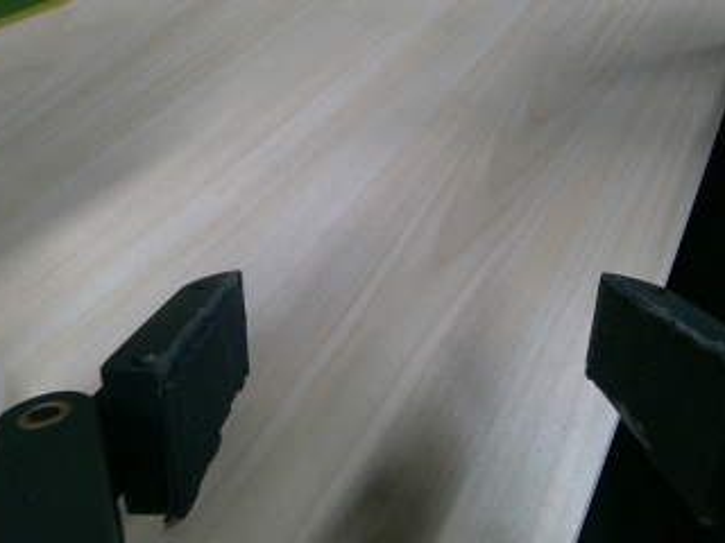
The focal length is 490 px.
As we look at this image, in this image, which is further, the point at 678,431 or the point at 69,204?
the point at 69,204

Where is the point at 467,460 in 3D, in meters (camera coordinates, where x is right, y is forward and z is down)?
(0.029, 0.132, 0.051)

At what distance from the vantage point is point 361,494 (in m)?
0.126

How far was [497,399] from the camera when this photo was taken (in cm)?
14.1

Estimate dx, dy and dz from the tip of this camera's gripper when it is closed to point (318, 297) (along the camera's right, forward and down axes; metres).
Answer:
(-0.026, 0.039, 0.001)

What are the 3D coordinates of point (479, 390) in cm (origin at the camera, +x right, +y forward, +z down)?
(3.4, 14.2, 3.5)

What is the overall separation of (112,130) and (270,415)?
11.9 cm

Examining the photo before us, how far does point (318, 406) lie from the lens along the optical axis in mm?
136

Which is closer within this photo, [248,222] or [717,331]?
[717,331]

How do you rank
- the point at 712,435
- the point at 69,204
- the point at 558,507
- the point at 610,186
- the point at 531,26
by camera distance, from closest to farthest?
the point at 712,435
the point at 558,507
the point at 69,204
the point at 610,186
the point at 531,26

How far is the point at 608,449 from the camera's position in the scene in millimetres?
137

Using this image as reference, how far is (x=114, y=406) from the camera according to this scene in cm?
6.7

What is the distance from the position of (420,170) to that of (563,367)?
0.085 meters

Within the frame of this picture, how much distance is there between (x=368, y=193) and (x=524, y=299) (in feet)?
0.212

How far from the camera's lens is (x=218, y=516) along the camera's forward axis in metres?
0.120

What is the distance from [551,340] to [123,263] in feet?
0.441

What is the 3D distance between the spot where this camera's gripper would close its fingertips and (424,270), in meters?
0.049

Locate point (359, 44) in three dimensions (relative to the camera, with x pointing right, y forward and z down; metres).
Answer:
(-0.001, 0.215, -0.100)

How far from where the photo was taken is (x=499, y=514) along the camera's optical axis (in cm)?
12.6

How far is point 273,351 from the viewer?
142mm

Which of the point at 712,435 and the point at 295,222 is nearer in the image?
the point at 712,435

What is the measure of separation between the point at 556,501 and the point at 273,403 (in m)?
0.080

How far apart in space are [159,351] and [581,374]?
125 millimetres

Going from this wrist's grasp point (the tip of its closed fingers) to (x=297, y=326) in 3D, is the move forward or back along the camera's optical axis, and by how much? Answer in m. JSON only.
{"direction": "forward", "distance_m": 0.034}

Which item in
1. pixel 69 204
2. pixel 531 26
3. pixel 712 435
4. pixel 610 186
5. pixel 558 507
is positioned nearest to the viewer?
pixel 712 435

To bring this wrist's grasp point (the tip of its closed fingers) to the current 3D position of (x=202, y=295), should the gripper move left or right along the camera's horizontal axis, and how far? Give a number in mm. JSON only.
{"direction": "left", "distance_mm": 40}

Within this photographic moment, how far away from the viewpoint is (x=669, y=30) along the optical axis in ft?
0.803
